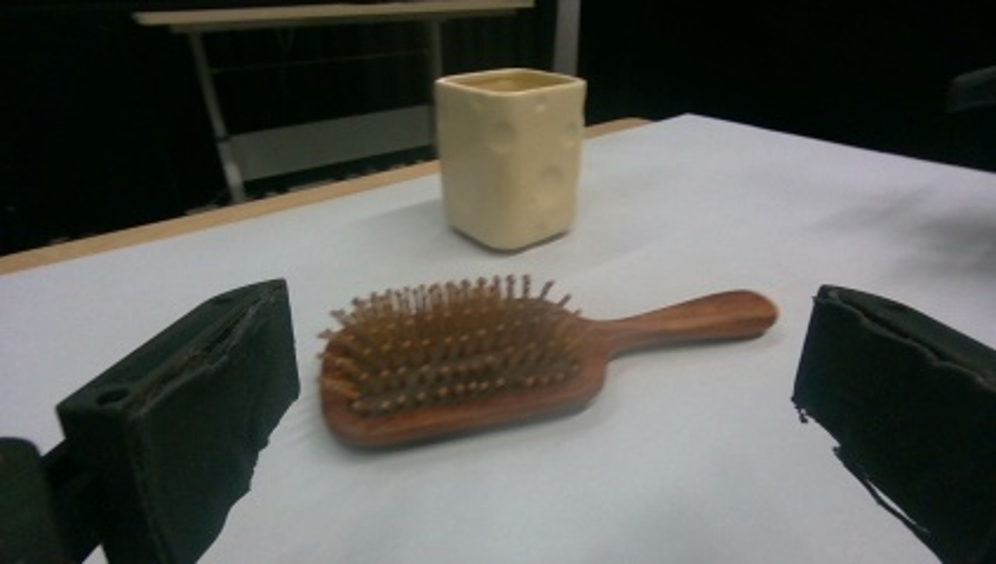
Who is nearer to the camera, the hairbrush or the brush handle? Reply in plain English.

Should be the hairbrush.

